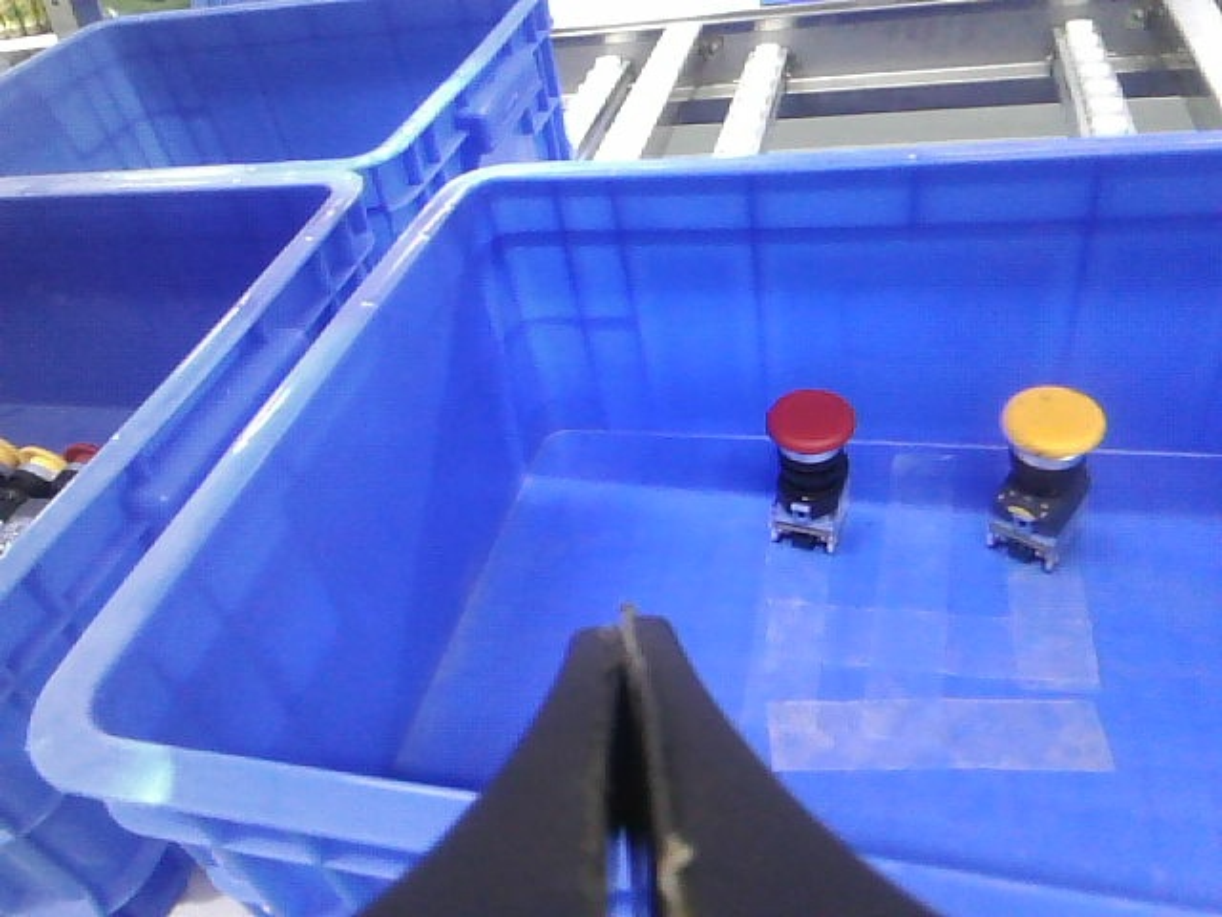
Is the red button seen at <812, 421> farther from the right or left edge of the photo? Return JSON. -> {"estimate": "left"}
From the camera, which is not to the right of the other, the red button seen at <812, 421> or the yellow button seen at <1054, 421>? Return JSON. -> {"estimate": "the red button"}
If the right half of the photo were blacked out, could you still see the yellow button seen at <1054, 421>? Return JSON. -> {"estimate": "no"}
